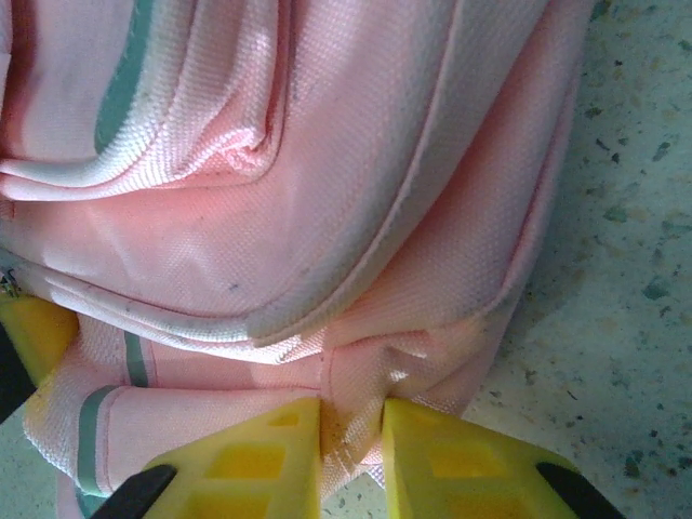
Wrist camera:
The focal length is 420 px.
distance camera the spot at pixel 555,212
About 0.095 metres from the camera.
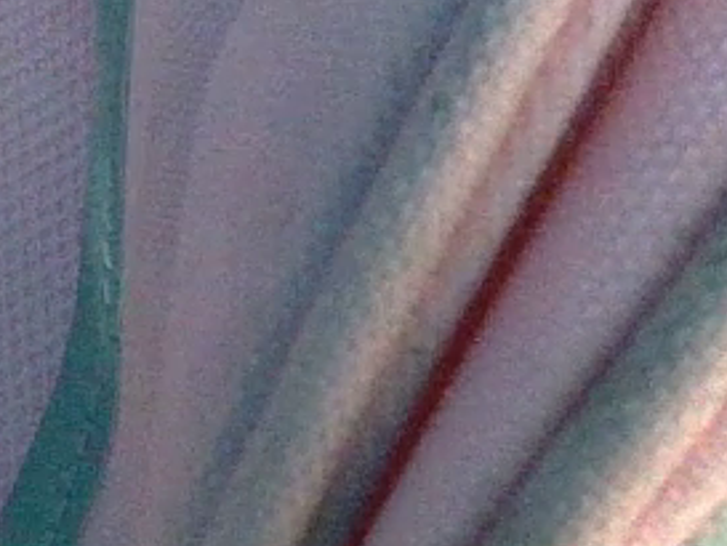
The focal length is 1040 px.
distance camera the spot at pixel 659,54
About 0.056 metres from the camera.
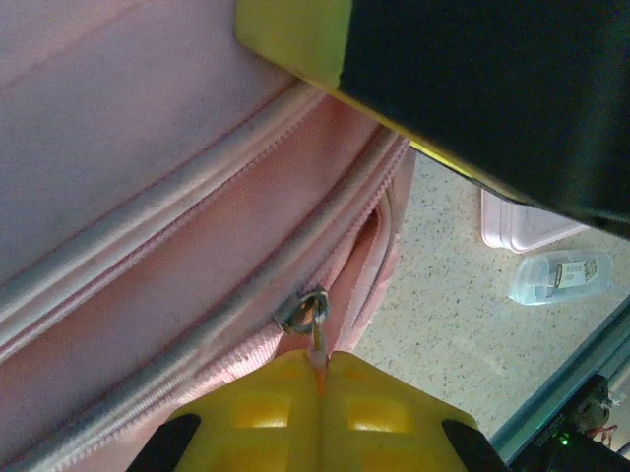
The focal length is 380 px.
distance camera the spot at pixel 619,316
About 0.437 metres from the camera.
